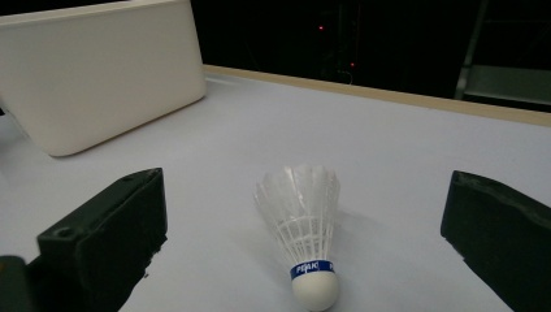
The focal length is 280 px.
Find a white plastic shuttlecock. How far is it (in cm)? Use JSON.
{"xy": [296, 193], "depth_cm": 17.1}
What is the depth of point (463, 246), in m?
0.078
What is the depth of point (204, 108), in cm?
42.0
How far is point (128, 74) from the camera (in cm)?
35.0
